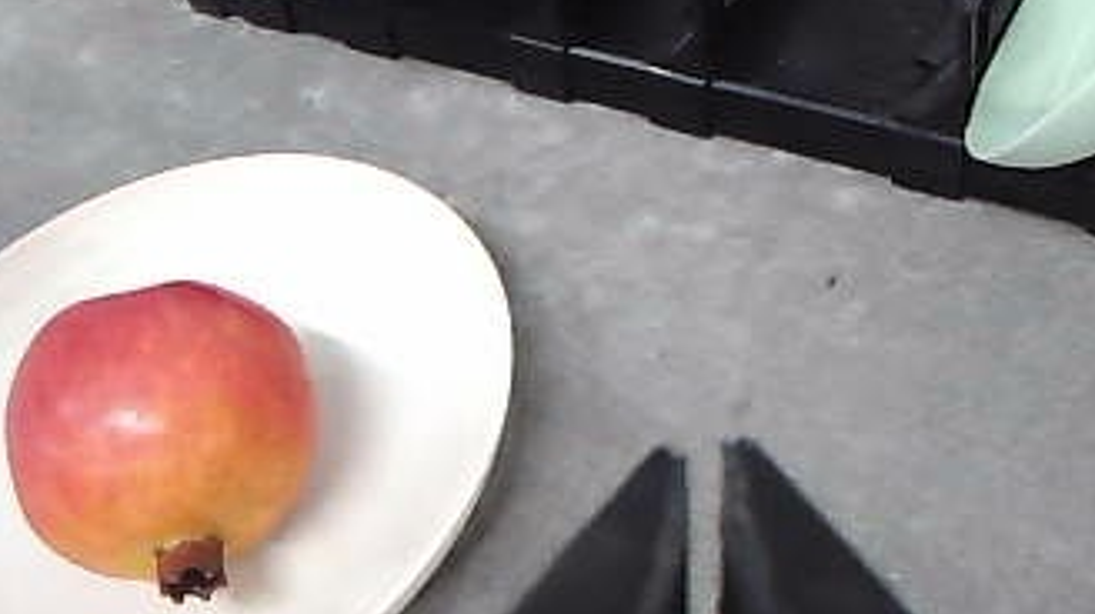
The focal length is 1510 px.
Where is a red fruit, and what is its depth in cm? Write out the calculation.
Position in the image: (161, 398)
Opposite edges: (109, 572), (209, 285)
Apparent size = √((209 - 109)² + (572 - 285)²) = 304 px
Physical size ≈ 7.7 cm
Distance = focal length × physical size / apparent size = 1510 × 7.7 / 304 = 38.2 cm
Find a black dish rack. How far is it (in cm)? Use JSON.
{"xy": [762, 5], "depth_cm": 53.2}
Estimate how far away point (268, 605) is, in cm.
40.8
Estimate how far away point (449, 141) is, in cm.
52.5
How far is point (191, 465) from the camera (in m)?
0.384
